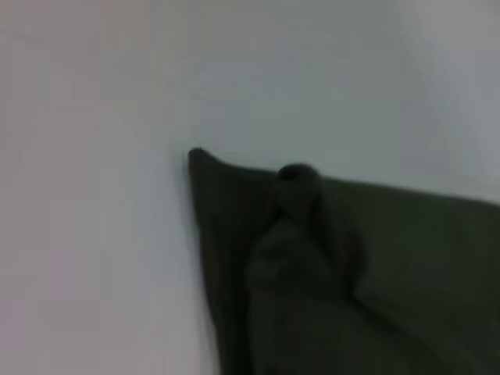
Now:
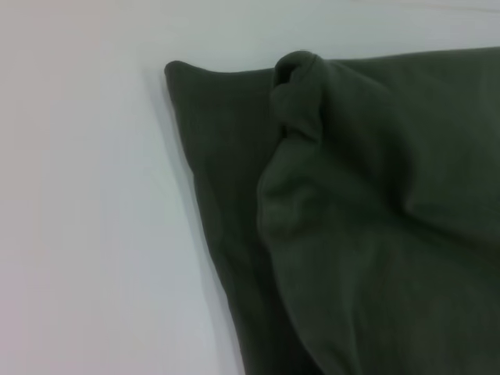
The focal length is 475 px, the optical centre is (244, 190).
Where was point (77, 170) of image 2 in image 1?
[110, 211]
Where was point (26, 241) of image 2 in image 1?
[63, 257]
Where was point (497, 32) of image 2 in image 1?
[422, 187]
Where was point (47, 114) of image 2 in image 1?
[94, 163]
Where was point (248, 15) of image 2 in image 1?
[250, 128]
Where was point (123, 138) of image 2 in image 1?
[148, 195]
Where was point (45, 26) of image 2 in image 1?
[102, 97]
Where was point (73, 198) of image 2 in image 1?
[104, 231]
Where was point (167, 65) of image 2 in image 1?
[189, 149]
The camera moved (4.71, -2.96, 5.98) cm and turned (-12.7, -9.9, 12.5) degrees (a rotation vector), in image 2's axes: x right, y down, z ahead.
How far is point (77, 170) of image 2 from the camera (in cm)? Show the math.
In image 1: (110, 211)
Lens distortion: small
Corrected for the turn = (110, 211) rotated by (12.7, 9.9, -12.5) degrees = (190, 126)
Parallax in x = 190 - 77 = 113 px
Pixels from centre = 190 - 244 = -54 px
Depth = (focal length * move right - pixels from centre * move ahead) / parallax = (475 * 4.71 - (-54) * 5.98) / 113 = (2237.25 - (-322.92)) / 113 = 2560.17 / 113 = 22.7 cm
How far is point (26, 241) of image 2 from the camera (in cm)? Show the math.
In image 1: (63, 257)
Lens distortion: small
Corrected for the turn = (63, 257) rotated by (12.7, 9.9, -12.5) degrees = (160, 178)
Parallax in x = 160 - 26 = 134 px
Pixels from centre = 160 - 244 = -84 px
Depth = (focal length * move right - pixels from centre * move ahead) / parallax = (475 * 4.71 - (-84) * 5.98) / 134 = (2237.25 - (-502.32)) / 134 = 2739.57 / 134 = 20.4 cm
